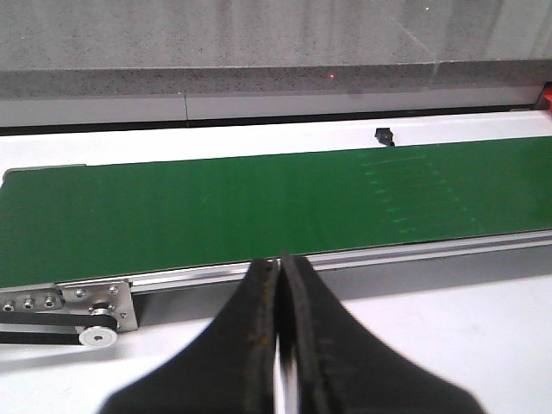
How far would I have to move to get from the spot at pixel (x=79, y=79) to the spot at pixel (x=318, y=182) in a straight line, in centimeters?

35.5 cm

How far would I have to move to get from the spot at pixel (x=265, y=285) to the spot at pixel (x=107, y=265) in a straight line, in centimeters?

28.0 cm

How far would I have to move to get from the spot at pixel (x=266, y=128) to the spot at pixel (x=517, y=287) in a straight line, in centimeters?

39.1 cm

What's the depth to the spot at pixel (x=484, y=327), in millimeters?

397 mm

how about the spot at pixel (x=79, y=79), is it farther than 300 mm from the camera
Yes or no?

yes

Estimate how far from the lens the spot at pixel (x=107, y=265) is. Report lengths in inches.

13.6 in

